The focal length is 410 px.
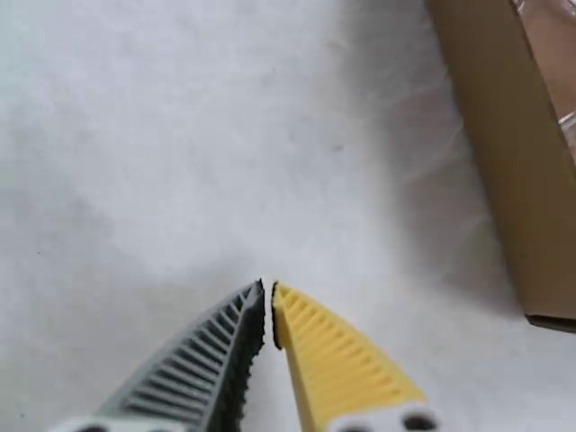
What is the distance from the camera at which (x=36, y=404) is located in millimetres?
157

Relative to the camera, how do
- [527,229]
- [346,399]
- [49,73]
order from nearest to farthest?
[346,399] → [527,229] → [49,73]

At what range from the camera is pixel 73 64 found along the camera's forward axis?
187 millimetres

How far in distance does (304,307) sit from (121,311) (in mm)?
84

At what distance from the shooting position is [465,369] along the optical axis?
0.157 metres

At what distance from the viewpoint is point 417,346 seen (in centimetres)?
15.8

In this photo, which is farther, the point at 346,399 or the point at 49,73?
the point at 49,73

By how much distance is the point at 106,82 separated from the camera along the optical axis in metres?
0.185

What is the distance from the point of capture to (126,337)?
0.161 m

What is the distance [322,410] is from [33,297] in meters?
0.137

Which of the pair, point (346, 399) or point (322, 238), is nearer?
point (346, 399)

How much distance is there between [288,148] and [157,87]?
0.066m

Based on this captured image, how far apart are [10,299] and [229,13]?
6.24 inches

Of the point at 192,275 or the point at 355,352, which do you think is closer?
the point at 355,352

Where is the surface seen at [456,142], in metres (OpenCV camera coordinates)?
(0.073, -0.032, 0.175)

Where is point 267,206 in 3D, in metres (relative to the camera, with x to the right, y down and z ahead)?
(-0.009, -0.004, 0.171)

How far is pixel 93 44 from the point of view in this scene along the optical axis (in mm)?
189

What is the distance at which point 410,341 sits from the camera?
15.8cm

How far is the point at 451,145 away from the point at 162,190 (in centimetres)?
12.5

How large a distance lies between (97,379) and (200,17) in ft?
0.540

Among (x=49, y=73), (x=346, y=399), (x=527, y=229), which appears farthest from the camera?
(x=49, y=73)

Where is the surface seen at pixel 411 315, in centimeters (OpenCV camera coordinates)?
(4.9, 3.9, 16.0)

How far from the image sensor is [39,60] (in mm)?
188
